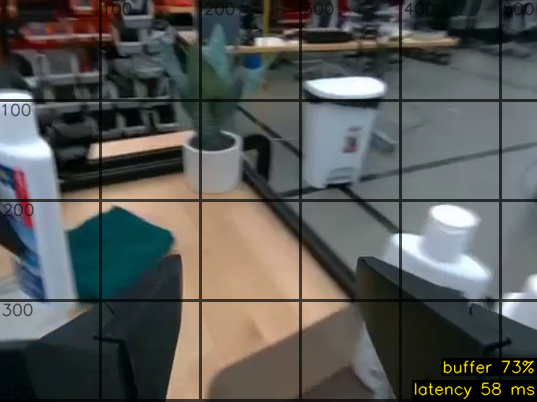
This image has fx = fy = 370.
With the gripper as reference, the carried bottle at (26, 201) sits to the left.
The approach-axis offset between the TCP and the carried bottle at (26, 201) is 15.2 cm.
